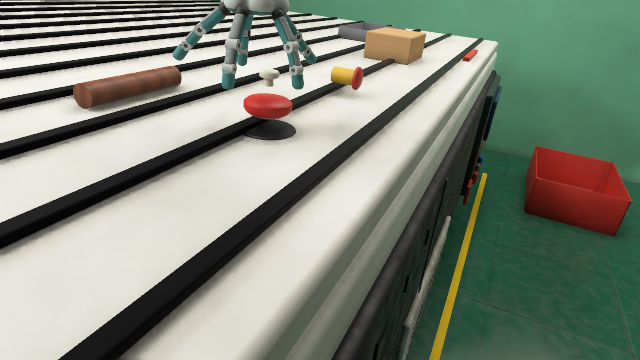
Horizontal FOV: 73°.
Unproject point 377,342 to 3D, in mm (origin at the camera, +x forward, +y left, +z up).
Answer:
(619, -83, -233)

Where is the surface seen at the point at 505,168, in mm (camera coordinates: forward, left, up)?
(3048, -1311, 81)

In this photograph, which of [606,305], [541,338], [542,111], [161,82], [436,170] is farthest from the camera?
[542,111]

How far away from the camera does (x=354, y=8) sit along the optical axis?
3433mm

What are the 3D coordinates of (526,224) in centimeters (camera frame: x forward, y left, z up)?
(233.0, -111.6, -24.0)

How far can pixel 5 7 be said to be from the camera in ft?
5.748

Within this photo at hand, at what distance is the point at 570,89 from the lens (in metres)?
3.013

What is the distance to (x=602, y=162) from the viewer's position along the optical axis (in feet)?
8.983

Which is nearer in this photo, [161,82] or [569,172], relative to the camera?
[161,82]

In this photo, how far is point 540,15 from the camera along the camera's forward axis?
293.2cm

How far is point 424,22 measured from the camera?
10.674 feet

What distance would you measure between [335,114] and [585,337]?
4.570 feet

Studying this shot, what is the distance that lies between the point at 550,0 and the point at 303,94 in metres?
2.714

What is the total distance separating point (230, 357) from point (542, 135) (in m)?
3.390

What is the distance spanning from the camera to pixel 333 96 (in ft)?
3.211

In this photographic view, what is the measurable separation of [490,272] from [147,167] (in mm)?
1727

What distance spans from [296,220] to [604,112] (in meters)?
3.238

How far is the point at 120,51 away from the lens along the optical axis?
3.920ft

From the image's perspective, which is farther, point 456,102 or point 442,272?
point 442,272

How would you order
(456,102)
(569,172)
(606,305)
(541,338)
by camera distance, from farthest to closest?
(569,172), (606,305), (541,338), (456,102)

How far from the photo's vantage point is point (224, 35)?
164.9 cm

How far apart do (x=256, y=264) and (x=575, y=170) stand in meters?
2.979

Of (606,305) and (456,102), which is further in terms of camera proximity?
(606,305)
